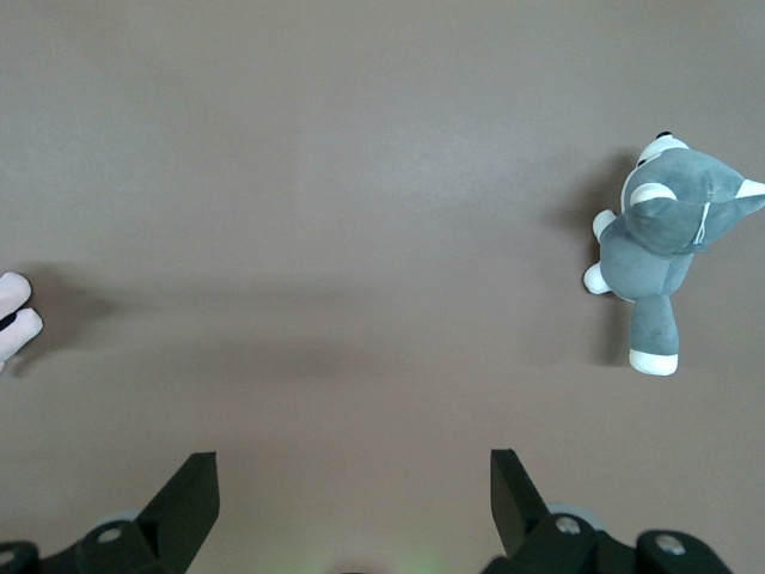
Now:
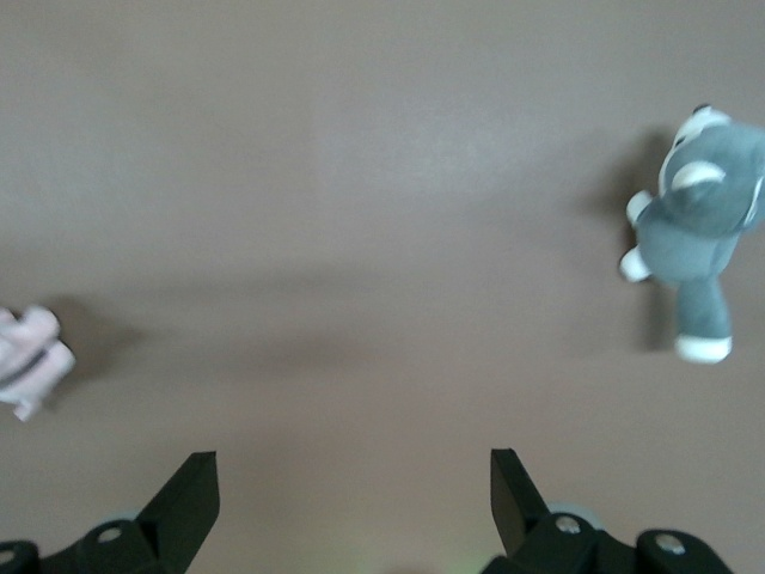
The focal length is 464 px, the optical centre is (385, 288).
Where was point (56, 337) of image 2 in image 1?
[26, 303]
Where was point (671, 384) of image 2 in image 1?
[624, 398]
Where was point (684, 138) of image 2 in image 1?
[646, 158]
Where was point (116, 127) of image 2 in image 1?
[106, 103]
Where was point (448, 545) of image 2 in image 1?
[398, 542]
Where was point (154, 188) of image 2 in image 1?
[139, 165]
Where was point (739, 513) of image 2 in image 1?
[681, 529]
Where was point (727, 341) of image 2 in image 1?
[675, 357]
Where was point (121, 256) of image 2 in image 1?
[99, 229]
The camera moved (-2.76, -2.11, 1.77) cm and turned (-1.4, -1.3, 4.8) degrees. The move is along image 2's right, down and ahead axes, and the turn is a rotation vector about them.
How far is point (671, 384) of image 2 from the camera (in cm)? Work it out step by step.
Same point in image 1: (624, 398)
Lens distortion: small
Corrected for the turn = (624, 398) rotated by (1.4, 1.3, -4.8) degrees = (644, 366)
Parallax in x = 644 - 671 = -27 px
Pixels from centre = 644 - 385 = 259 px
Depth = (focal length × move right - pixels from centre × move ahead) / parallax = (464 × (-2.76) - 259 × 1.77) / (-27) = (-1280.64 - 458.43) / (-27) = -1739.07 / (-27) = 64.4 cm
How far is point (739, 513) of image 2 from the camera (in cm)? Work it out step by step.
Same point in image 1: (681, 529)
Lens distortion: small
Corrected for the turn = (681, 529) rotated by (1.4, 1.3, -4.8) degrees = (711, 492)
Parallax in x = 711 - 739 = -28 px
Pixels from centre = 711 - 385 = 326 px
Depth = (focal length × move right - pixels from centre × move ahead) / parallax = (464 × (-2.76) - 326 × 1.77) / (-28) = (-1280.64 - 577.02) / (-28) = -1857.66 / (-28) = 66.3 cm
